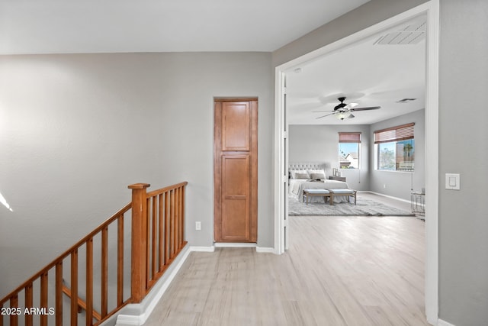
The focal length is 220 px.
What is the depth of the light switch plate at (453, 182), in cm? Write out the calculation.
Opposite edges: (452, 173), (452, 189)
Actual size: about 11.3 cm
Size in the image = 189 - 173 = 16 px
Depth = focal length * actual size / size in the image = 220 * 11.3 / 16 = 155.4 cm
